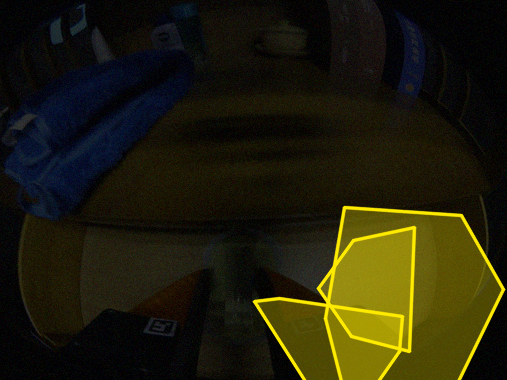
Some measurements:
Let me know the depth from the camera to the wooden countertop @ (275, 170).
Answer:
Approx. 10.3 centimeters
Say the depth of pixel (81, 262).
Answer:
Approx. 14.4 centimeters
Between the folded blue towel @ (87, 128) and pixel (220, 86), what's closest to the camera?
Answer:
The folded blue towel @ (87, 128)
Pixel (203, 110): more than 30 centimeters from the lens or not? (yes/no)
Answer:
No
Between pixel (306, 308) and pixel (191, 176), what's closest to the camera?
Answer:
Pixel (306, 308)
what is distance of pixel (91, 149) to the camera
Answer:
Approx. 8.6 centimeters
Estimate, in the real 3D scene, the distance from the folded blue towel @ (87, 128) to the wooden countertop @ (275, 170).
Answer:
Approx. 12.0 centimeters
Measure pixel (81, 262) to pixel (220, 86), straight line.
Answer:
Approx. 27.9 centimeters
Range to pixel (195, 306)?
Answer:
Approx. 7.6 centimeters
